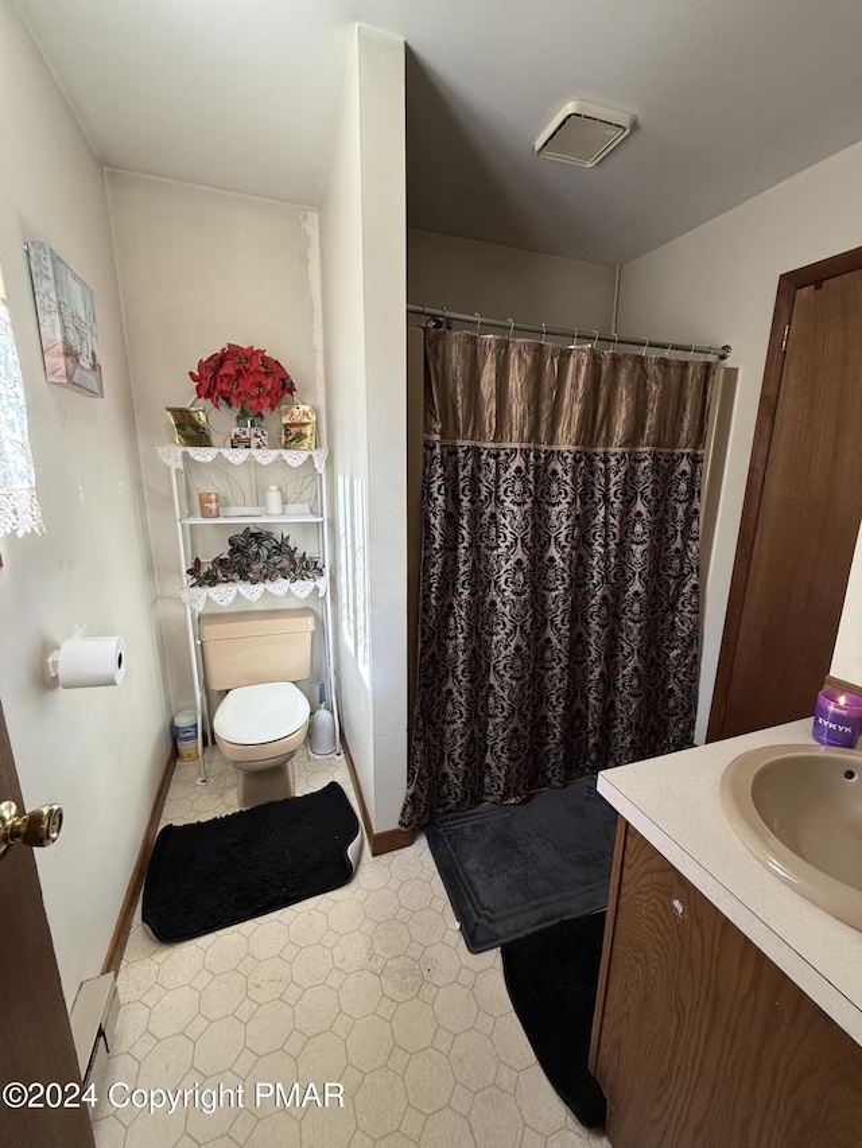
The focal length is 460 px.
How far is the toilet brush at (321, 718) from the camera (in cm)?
227.5
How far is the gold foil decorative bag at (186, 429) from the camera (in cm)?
191.0
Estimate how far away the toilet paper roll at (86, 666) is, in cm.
110.5
